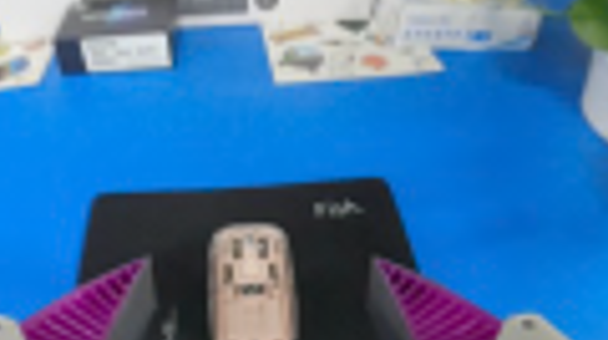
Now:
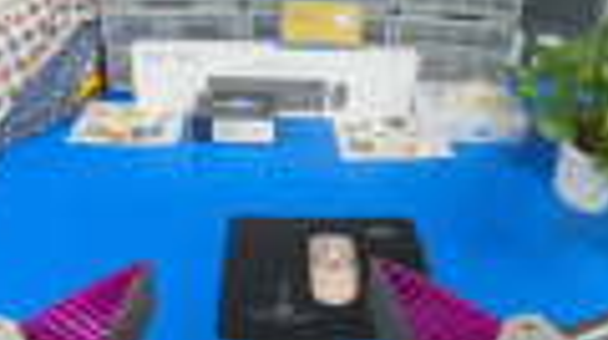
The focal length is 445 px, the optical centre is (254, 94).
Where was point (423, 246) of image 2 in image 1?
[403, 222]
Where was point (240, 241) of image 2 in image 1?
[109, 235]
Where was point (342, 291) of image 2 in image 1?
[267, 335]
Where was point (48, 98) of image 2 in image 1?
out of view
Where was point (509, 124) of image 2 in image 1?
[515, 22]
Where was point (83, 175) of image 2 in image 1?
out of view
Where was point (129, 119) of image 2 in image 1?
out of view
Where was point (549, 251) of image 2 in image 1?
[595, 219]
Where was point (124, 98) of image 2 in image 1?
out of view
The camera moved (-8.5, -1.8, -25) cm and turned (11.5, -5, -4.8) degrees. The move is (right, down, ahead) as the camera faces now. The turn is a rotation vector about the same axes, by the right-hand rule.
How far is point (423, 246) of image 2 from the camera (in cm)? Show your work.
Same point in image 1: (403, 222)
Lens distortion: too large to triangulate
Depth ≈ 55.2 cm
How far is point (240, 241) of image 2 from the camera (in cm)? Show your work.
Same point in image 1: (109, 235)
Lens distortion: too large to triangulate
Depth ≈ 56.4 cm
